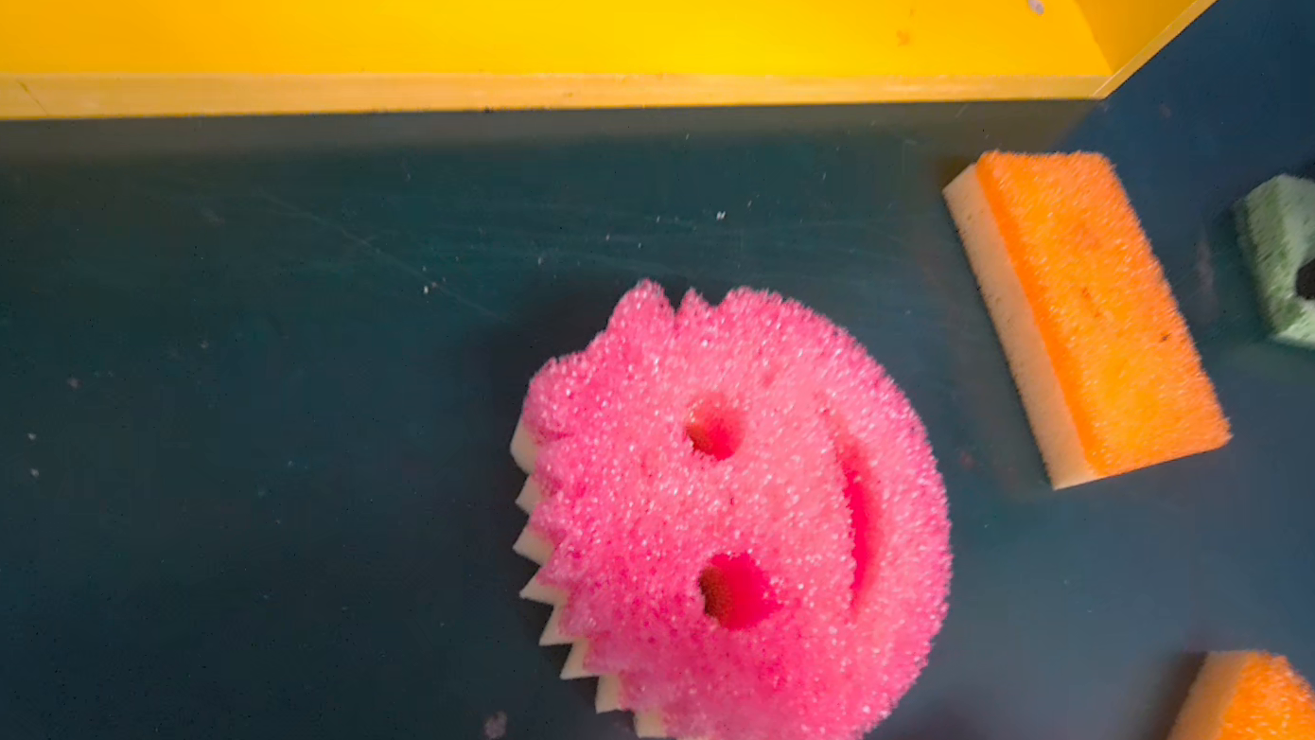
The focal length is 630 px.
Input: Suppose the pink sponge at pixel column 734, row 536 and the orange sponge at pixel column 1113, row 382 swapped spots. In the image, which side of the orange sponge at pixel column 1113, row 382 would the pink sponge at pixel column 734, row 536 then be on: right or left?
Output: Right
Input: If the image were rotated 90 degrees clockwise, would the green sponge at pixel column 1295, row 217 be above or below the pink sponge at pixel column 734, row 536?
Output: Below
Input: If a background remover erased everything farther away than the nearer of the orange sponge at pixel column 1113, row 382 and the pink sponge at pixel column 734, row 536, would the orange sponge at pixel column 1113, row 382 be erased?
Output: Yes
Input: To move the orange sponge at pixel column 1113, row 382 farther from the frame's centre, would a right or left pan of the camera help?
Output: Left
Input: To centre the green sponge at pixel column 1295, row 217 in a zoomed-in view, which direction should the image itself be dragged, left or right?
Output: Left
